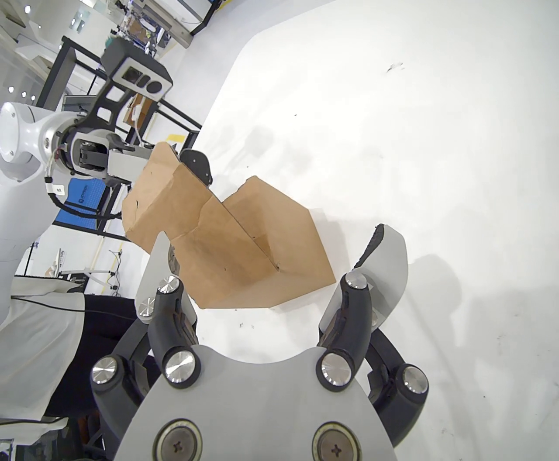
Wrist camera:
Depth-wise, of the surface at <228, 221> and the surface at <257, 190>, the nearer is the surface at <228, 221>.
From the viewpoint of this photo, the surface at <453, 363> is eleven centimetres away.
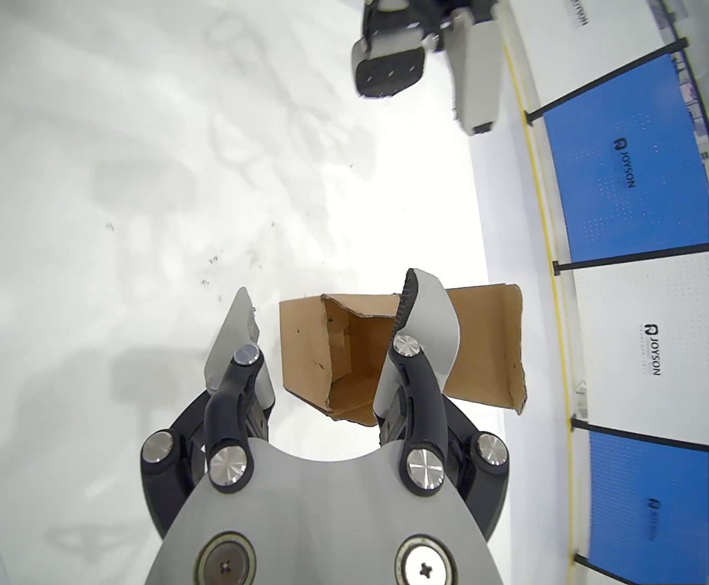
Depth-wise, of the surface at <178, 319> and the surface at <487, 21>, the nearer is the surface at <487, 21>.
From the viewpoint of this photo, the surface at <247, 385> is eight centimetres away.
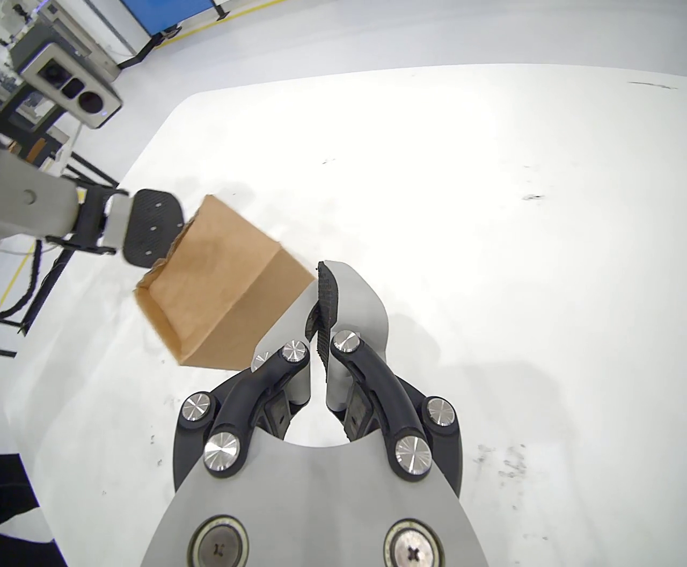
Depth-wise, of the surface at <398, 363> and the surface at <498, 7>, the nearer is the surface at <398, 363>.
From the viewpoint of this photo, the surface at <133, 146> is one hundred eighty-six centimetres away.
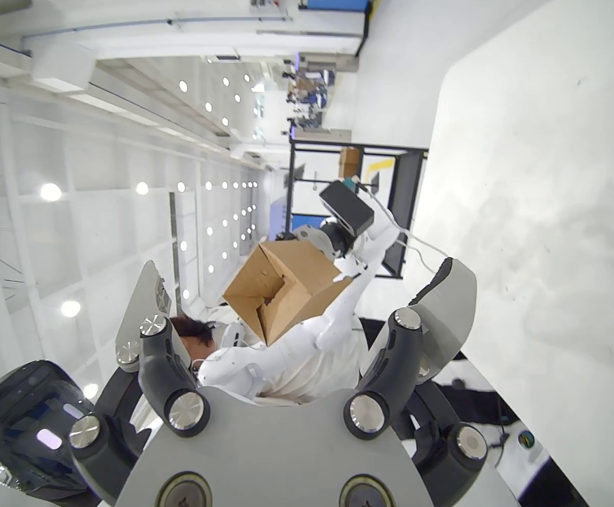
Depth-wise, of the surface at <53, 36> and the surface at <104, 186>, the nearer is the surface at <53, 36>.
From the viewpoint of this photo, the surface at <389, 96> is two hundred sixty-one centimetres away.
